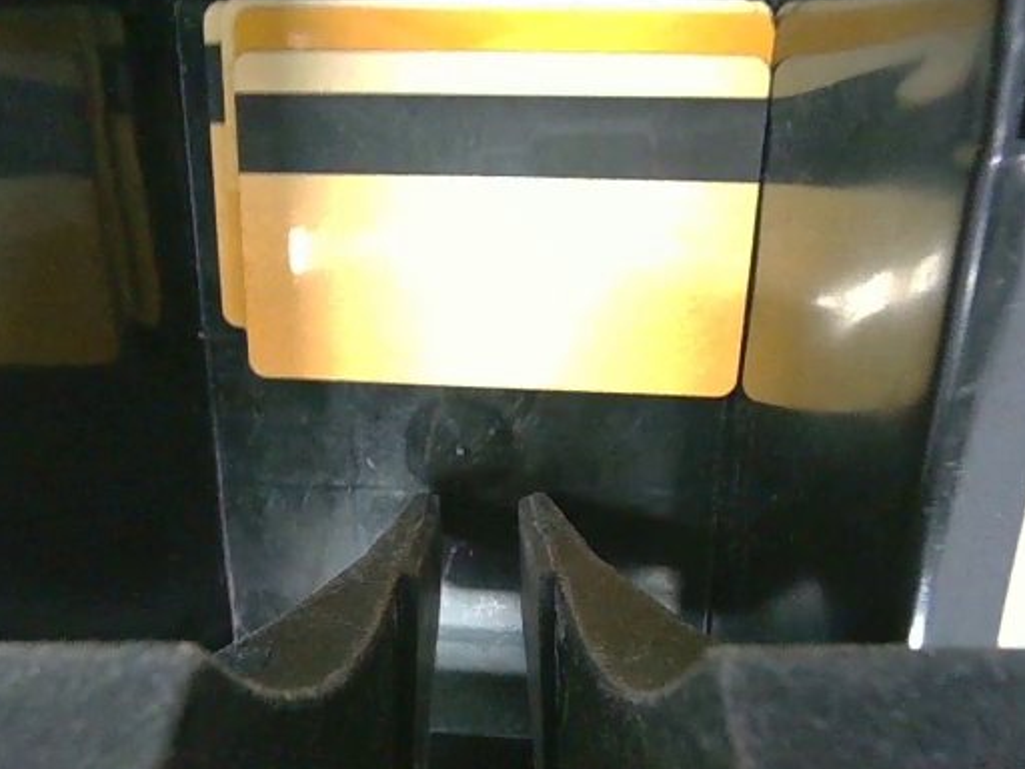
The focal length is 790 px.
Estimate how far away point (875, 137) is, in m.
0.08
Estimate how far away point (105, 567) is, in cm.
12.0
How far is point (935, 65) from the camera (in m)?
0.07
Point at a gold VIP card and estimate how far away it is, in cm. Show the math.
Pixel: (497, 191)
Edge pixels: (488, 387), (491, 1)
Size in pixels = √((491 − 488)² + (387 − 1)²) = 386 px
Real size ≈ 6.2 cm
Distance = focal length × real size / size in pixels = 790 × 6.2 / 386 = 12.7 cm
